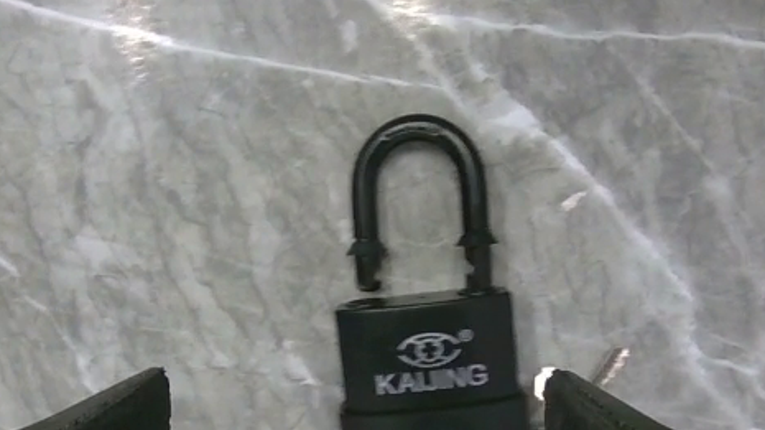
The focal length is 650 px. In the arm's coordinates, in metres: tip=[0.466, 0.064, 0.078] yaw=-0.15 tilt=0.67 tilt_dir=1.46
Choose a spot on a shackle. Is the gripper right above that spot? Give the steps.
Shackle: at (426, 129)
Where the gripper would land: (367, 342)
Offset right in the image ≈ 0.018 m
Offset up in the image ≈ 0.061 m
Image right, in the arm's axes = (cos(yaw), sin(yaw)) = (cos(-0.15), sin(-0.15)) = (0.989, -0.149)
Image up, in the arm's axes = (-sin(yaw), cos(yaw)) = (0.149, 0.989)
Move = offset right × image right + offset up × image up = 0.018 × (0.989, -0.149) + 0.061 × (0.149, 0.989) = (0.027, 0.058) m
Target = tip + move = (0.466, 0.064) + (0.027, 0.058) = (0.493, 0.122) m
Length of the move = √(0.027² + 0.058²) = 0.064 m
Lined up (within 0.02 m)? 0.064 ≥ 0.02, so no
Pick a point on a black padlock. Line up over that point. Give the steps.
Black padlock: at (435, 394)
Where the gripper would land: (367, 342)
Offset right in the image ≈ 0.020 m
Offset up in the image ≈ -0.014 m
Image right, in the arm's axes = (cos(yaw), sin(yaw)) = (cos(-0.15), sin(-0.15)) = (0.989, -0.149)
Image up, in the arm's axes = (-sin(yaw), cos(yaw)) = (0.149, 0.989)
Move = offset right × image right + offset up × image up = 0.020 × (0.989, -0.149) + (-0.014) × (0.149, 0.989) = (0.018, -0.017) m
Target = tip + move = (0.466, 0.064) + (0.018, -0.017) = (0.484, 0.047) m
Length of the move = √(0.018² + (-0.017)²) = 0.025 m
Lined up before moving (within 0.02 m)? 0.025 ≥ 0.02, so no
